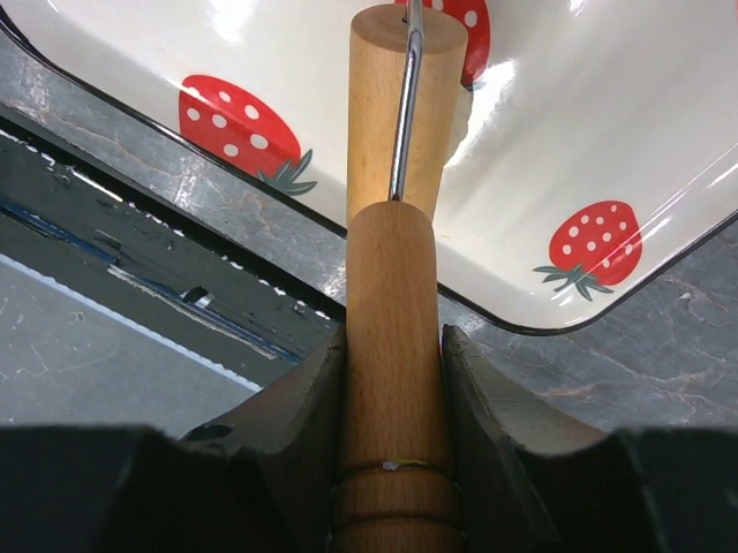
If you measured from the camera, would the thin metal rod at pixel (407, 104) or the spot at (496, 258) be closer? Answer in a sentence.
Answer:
In the depth comparison of the thin metal rod at pixel (407, 104) and the spot at (496, 258), the closer one is the thin metal rod at pixel (407, 104).
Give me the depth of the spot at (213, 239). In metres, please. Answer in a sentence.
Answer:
The camera is separated from the spot at (213, 239) by 0.330 m.
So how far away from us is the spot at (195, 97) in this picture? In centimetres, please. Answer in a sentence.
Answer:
In camera coordinates, the spot at (195, 97) has a depth of 25.9 cm.
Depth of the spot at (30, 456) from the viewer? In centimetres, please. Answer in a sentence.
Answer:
The depth of the spot at (30, 456) is 3.4 cm.
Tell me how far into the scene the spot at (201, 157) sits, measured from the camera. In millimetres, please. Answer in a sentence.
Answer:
The spot at (201, 157) sits 285 mm from the camera.
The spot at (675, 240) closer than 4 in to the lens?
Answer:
No
